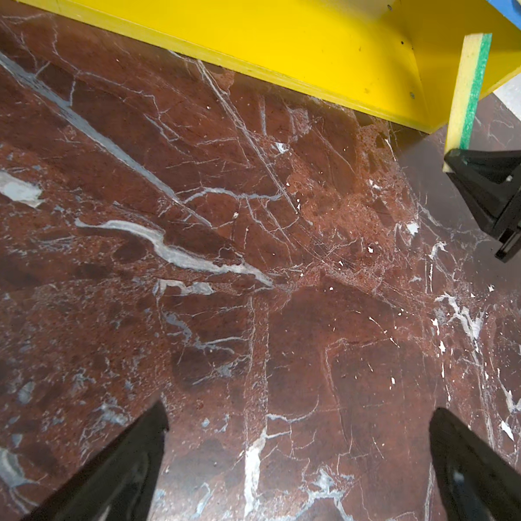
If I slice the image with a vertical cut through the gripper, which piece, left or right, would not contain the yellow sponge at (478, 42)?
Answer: left
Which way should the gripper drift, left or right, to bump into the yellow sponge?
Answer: right
